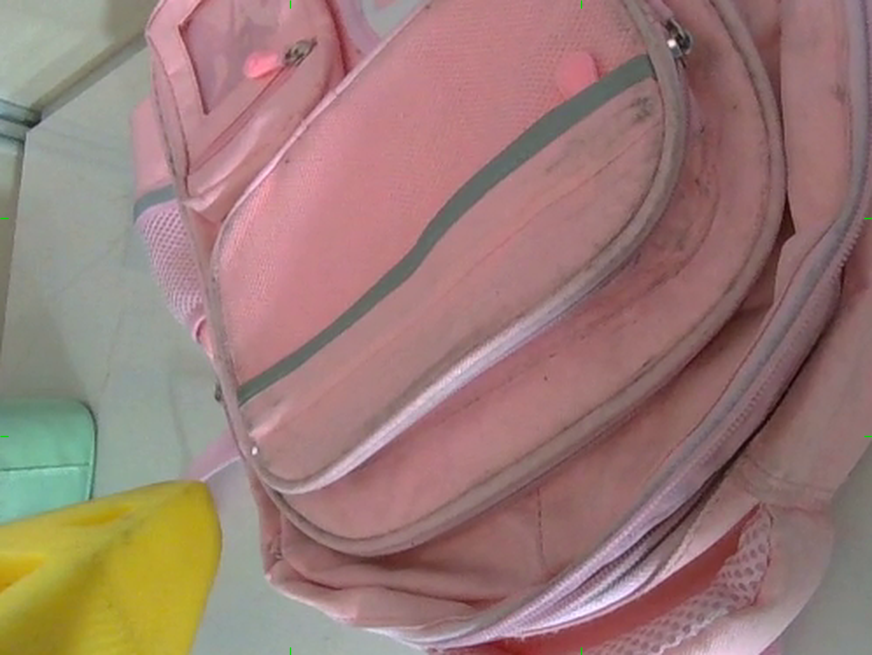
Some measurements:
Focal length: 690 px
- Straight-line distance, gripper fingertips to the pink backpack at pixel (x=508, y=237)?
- Close to 13.4 cm.
